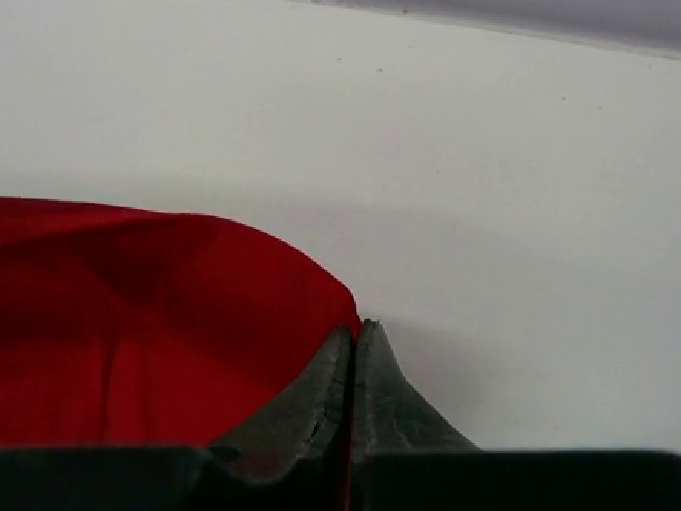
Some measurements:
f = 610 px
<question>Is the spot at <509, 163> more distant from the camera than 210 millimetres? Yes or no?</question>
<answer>yes</answer>
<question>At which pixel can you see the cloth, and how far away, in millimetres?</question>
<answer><69, 301>, 288 millimetres</answer>
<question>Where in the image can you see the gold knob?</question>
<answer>no gold knob visible</answer>
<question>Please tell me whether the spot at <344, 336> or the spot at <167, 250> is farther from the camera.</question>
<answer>spot at <167, 250></answer>
